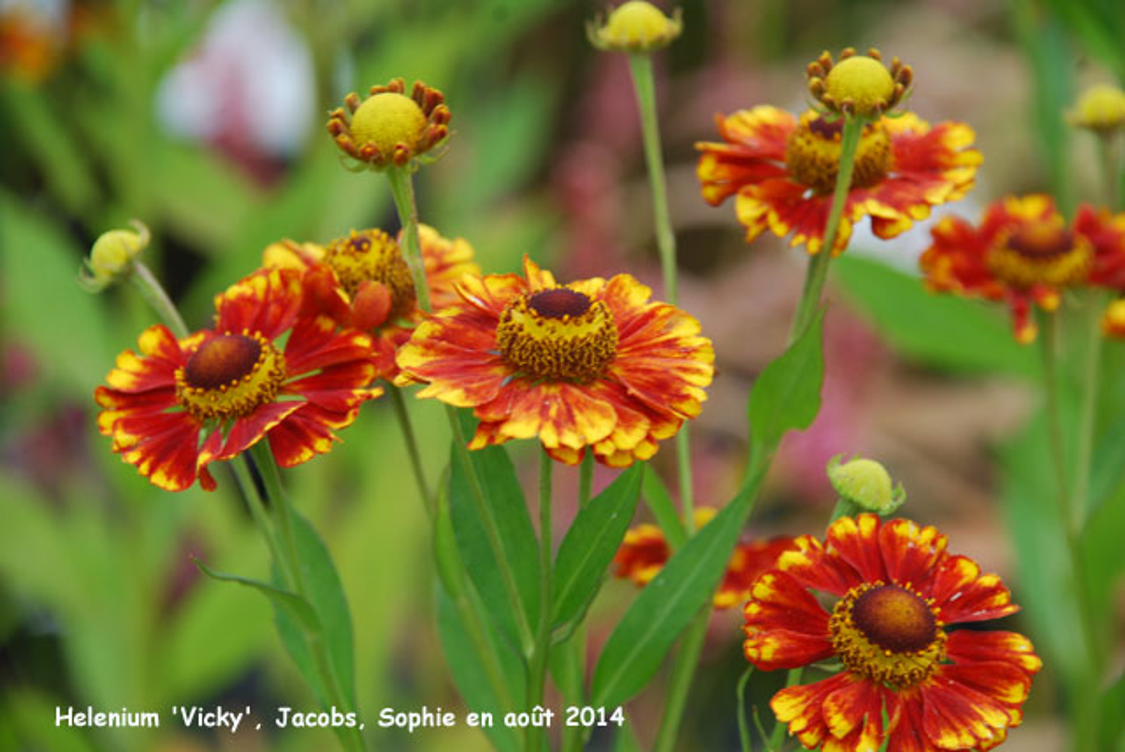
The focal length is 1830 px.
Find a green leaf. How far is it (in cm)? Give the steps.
Location: (508, 533)
Edges: (466, 412), (517, 643)
Apparent size = √((517 - 466)² + (643 - 412)²) = 237 px
True size ≈ 4.0 cm
Distance from the camera = focal length × true size / apparent size = 1830 × 4.0 / 237 = 30.9 cm
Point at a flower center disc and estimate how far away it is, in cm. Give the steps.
Location: (558, 336)
Edges: (496, 329), (616, 341)
Apparent size = √((616 - 496)² + (341 - 329)²) = 121 px
True size ≈ 2.0 cm
Distance from the camera = focal length × true size / apparent size = 1830 × 2.0 / 121 = 30.2 cm
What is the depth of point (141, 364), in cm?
32.0
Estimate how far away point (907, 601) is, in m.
0.29
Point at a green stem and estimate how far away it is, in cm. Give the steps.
Location: (661, 239)
Edges: (644, 53), (689, 531)
Apparent size = √((689 - 644)² + (531 - 53)²) = 480 px
True size ≈ 9.1 cm
Distance from the camera = focal length × true size / apparent size = 1830 × 9.1 / 480 = 34.7 cm
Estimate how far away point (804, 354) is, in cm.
31.6
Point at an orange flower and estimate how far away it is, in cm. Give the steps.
Location: (565, 362)
Edges: (406, 345), (709, 380)
Apparent size = √((709 - 406)² + (380 - 345)²) = 305 px
True size ≈ 5.0 cm
Distance from the camera = focal length × true size / apparent size = 1830 × 5.0 / 305 = 30.0 cm
